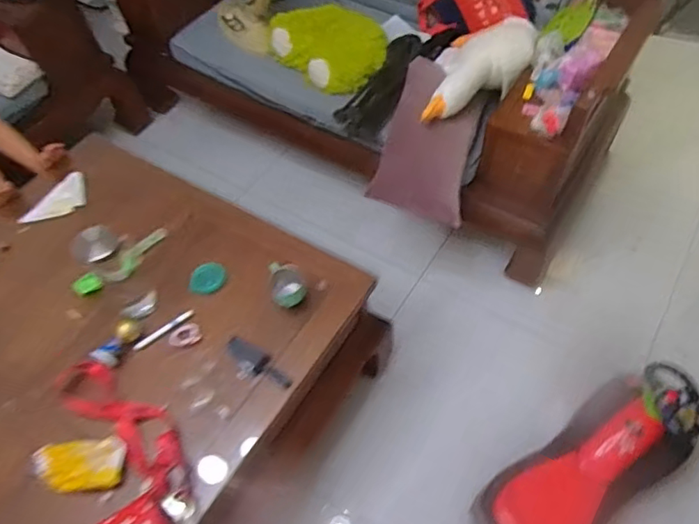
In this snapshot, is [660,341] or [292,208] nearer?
[660,341]

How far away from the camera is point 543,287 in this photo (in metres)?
1.87

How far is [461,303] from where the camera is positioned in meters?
1.87

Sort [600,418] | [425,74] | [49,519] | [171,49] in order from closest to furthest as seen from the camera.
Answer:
[49,519] → [600,418] → [425,74] → [171,49]

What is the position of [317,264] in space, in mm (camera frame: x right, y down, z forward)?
(-84, 8, 1500)

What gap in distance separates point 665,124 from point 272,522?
2203 millimetres

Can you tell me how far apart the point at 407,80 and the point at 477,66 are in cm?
21.8

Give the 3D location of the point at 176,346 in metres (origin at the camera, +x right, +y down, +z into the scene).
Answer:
(-0.389, 0.196, 1.276)

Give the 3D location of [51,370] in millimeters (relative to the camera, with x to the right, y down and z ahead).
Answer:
(-679, 252, 1309)

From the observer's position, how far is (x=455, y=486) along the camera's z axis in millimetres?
1694

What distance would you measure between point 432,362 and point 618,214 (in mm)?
868

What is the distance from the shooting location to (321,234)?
220.1 cm

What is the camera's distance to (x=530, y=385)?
1720 millimetres

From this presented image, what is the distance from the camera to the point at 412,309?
1.91 meters

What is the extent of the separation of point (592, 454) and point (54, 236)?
4.820 feet

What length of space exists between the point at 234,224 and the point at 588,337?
1206mm

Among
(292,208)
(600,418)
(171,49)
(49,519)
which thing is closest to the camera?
(49,519)

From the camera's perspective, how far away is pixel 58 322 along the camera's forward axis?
1.33 meters

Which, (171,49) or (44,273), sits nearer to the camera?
(44,273)

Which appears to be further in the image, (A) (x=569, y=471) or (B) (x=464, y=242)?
(B) (x=464, y=242)

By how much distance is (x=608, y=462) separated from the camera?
1.33m

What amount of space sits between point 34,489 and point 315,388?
620 millimetres

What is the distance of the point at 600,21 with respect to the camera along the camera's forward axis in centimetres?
164.5
